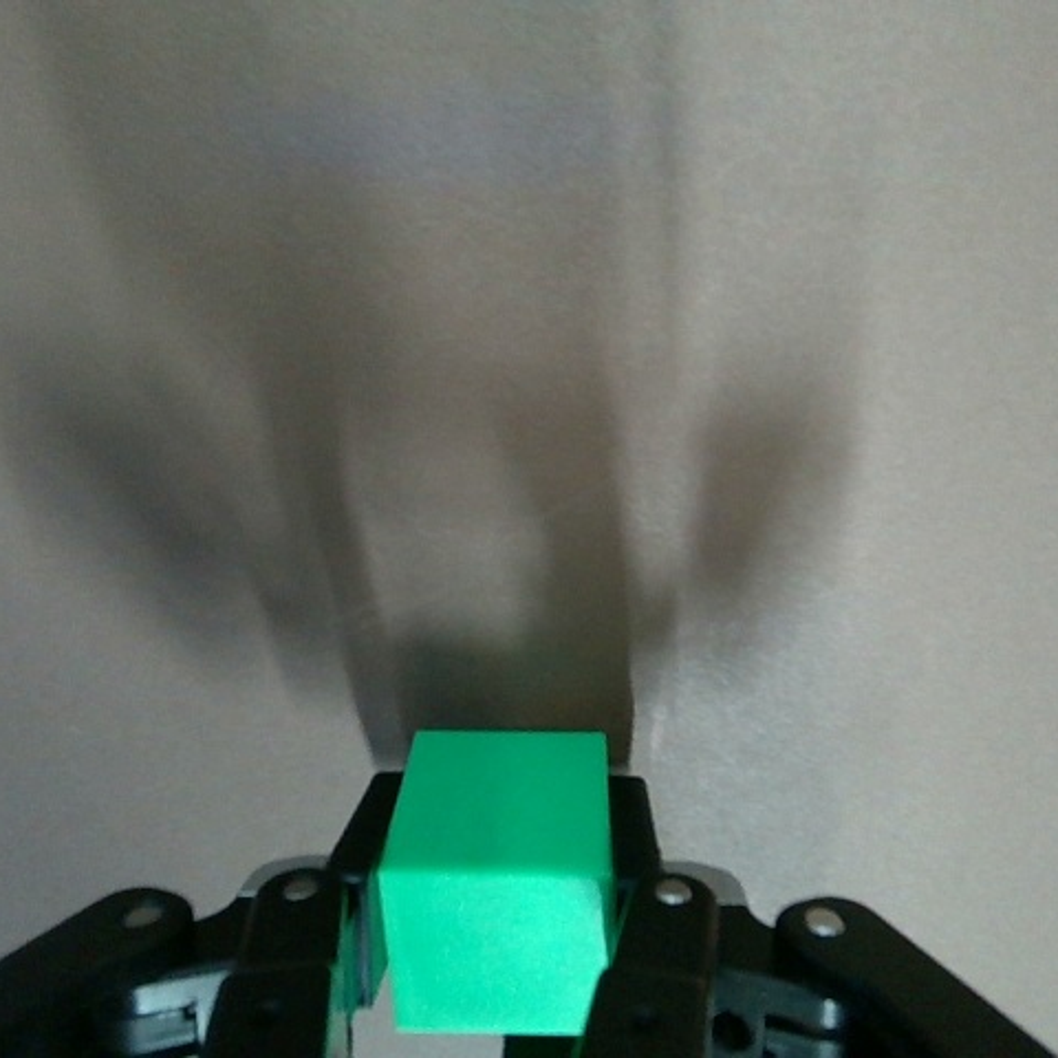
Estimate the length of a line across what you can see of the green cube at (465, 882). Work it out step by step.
Physical size ≈ 3.3 cm
Edge pixels: (378, 882), (613, 882)
Apparent size = 613 − 378 = 235 px
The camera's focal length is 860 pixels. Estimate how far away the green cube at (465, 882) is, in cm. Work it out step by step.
Depth = focal length × physical size / apparent size = 860 × 3.3 / 235 = 12.1 cm
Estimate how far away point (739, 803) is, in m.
0.160
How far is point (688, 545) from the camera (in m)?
0.139
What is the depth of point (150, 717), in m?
0.159
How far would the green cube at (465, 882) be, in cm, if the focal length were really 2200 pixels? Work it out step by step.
Depth = focal length × physical size / apparent size = 2200 × 3.3 / 235 = 30.9 cm
